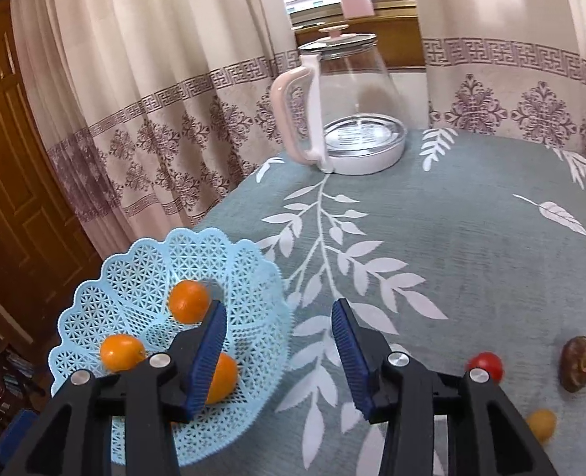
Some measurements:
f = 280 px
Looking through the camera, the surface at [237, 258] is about 0.246 metres away.
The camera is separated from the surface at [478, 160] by 0.334 metres.
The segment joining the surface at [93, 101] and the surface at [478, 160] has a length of 1.247 metres.
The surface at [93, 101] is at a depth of 0.814 metres.
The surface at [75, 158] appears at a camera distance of 1.013 metres.
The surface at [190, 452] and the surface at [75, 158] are 1.423 metres apart.
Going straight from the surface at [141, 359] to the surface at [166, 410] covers 0.176 metres.
